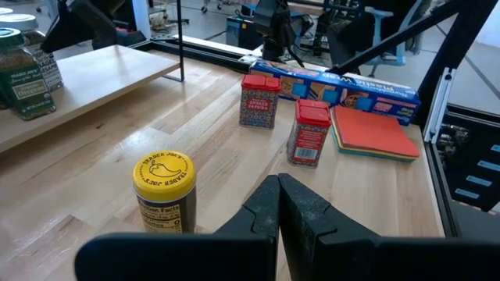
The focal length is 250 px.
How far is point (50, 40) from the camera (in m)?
0.348
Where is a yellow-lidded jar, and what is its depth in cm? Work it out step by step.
Pixel: (164, 176)
Edges: (135, 193), (196, 191)
Span in pixels = √((196 − 135)² + (193 − 191)²) = 61 px
Physical span ≈ 4.6 cm
Distance = focal length × physical span / span in pixels = 250 × 4.6 / 61 = 18.9 cm
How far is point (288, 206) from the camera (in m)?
0.083
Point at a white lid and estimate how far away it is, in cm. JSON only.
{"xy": [21, 22], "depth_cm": 35.0}
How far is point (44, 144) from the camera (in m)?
0.373
